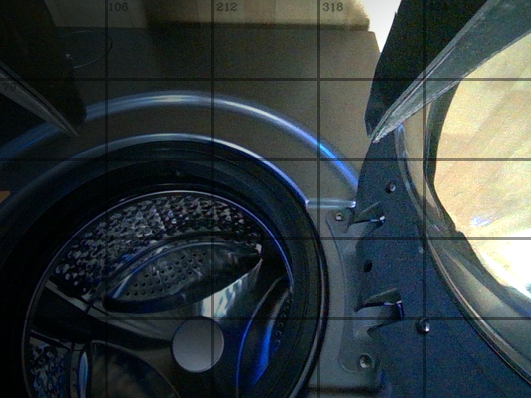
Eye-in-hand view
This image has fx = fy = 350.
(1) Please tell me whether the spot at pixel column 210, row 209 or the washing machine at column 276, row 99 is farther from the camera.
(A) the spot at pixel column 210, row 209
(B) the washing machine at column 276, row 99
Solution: A
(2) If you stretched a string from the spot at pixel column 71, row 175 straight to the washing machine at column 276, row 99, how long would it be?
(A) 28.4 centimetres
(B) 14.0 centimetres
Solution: A
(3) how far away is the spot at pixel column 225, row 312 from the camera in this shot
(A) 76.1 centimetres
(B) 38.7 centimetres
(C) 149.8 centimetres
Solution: A
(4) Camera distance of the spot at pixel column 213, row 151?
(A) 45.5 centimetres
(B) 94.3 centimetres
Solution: A
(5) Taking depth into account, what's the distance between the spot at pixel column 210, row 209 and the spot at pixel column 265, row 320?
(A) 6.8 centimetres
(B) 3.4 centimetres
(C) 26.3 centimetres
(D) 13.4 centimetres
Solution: C
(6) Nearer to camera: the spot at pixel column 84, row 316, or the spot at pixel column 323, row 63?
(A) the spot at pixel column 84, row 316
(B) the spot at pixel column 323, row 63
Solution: B
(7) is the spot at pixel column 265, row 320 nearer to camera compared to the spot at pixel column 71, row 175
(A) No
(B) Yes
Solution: A
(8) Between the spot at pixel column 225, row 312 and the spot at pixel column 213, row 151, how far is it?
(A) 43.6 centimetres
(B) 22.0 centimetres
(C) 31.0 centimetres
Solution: A
